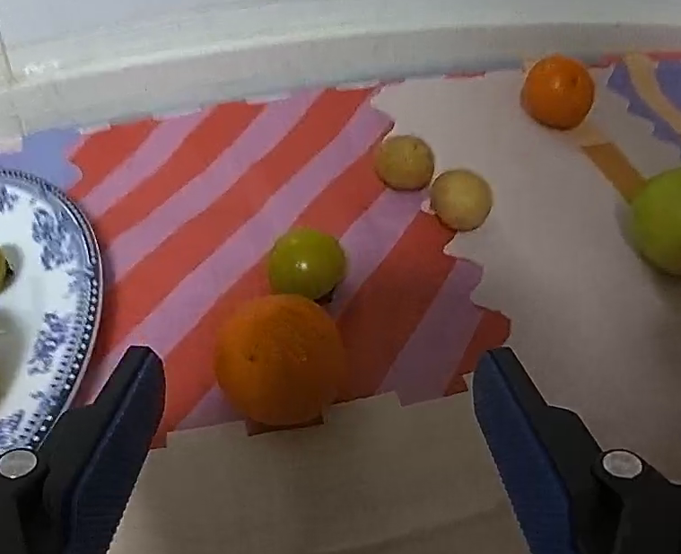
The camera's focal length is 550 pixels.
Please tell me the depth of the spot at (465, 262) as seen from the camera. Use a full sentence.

The distance between the lens and the spot at (465, 262) is 22.6 centimetres.

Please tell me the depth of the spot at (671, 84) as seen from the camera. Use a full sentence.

The distance between the lens and the spot at (671, 84) is 32.8 centimetres.

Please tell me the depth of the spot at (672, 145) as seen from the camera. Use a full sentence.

The distance between the lens and the spot at (672, 145) is 28.9 centimetres.

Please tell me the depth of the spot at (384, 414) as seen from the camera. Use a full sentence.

The distance between the lens and the spot at (384, 414) is 18.1 centimetres.

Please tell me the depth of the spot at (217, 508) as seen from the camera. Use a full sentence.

The distance between the lens and the spot at (217, 508) is 15.7 centimetres.

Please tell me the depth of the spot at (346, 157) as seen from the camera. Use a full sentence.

The distance between the lens and the spot at (346, 157) is 27.3 centimetres.

